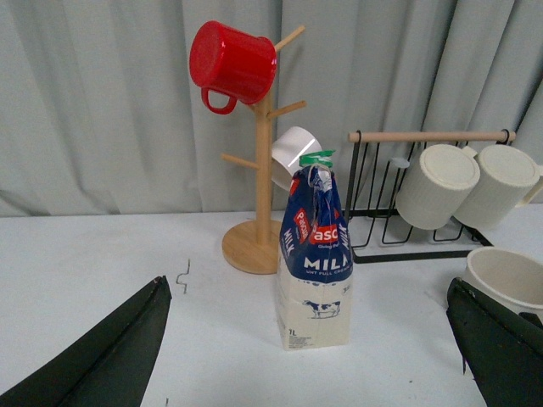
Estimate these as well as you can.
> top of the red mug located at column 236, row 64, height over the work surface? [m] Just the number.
0.306
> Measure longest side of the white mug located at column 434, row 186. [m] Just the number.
0.119
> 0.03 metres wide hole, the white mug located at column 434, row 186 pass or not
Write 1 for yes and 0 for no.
0
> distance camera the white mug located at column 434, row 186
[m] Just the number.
0.415
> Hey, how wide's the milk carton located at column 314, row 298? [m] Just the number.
0.073
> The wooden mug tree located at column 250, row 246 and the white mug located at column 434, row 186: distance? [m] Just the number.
0.265
